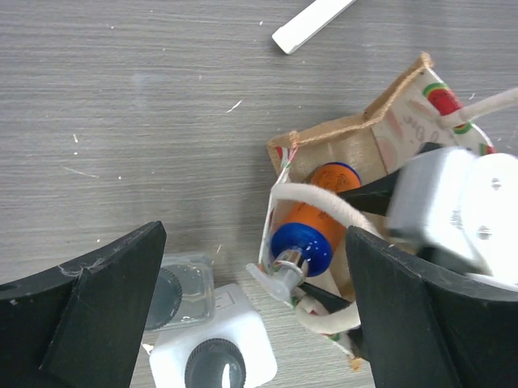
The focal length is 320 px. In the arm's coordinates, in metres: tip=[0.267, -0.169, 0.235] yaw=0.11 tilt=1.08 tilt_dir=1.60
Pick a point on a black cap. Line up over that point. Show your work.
Black cap: at (207, 371)
Where the gripper would land: (224, 245)
Gap right in the picture ≈ -0.017 m
Gap up in the picture ≈ -0.075 m
Picture right, in the arm's axes = (cos(yaw), sin(yaw)) = (cos(0.11), sin(0.11)) = (0.994, 0.110)
Picture up, in the arm's axes = (-sin(yaw), cos(yaw)) = (-0.110, 0.994)
Move = gap right * picture right + gap up * picture up = -0.017 * (0.994, 0.110) + (-0.075) * (-0.110, 0.994) = (-0.009, -0.076) m
New position = tip + move = (0.267, -0.169) + (-0.009, -0.076) = (0.258, -0.245) m
Length of the move = sqrt((-0.009)^2 + (-0.076)^2) = 0.077 m
Lined up already (within 0.02 m)? 0.077 >= 0.02, so no
